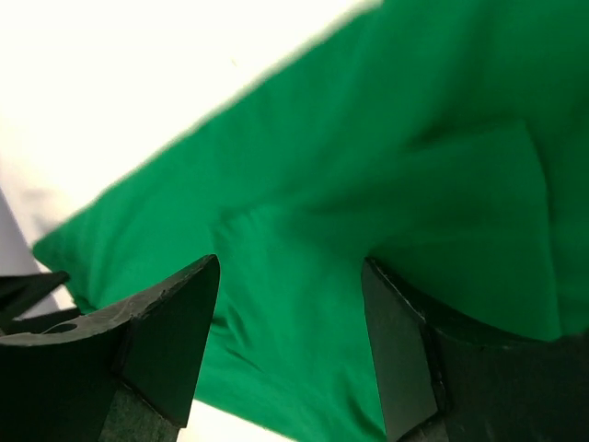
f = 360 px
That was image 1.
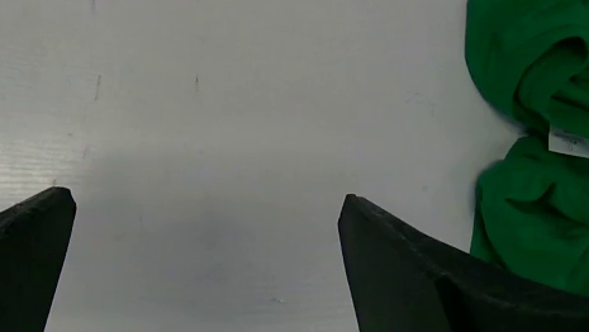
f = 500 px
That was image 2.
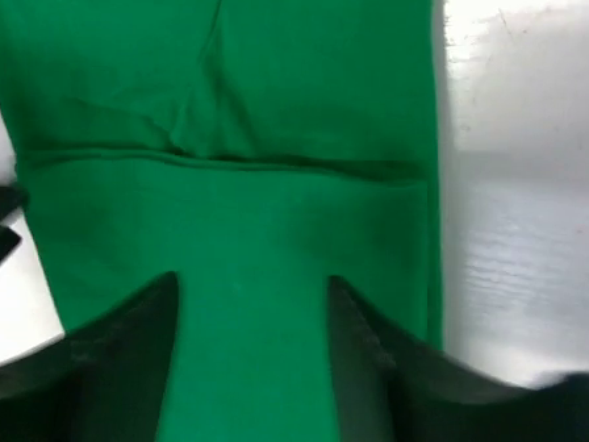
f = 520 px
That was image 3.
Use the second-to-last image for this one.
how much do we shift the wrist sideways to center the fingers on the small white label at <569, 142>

Best guess: 258 mm to the right.

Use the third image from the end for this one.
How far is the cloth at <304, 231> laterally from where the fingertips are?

Best guess: 6 mm to the right.

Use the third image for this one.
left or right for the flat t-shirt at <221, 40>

My answer: left.

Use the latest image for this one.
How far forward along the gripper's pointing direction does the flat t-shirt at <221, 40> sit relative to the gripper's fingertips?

Roughly 83 mm.

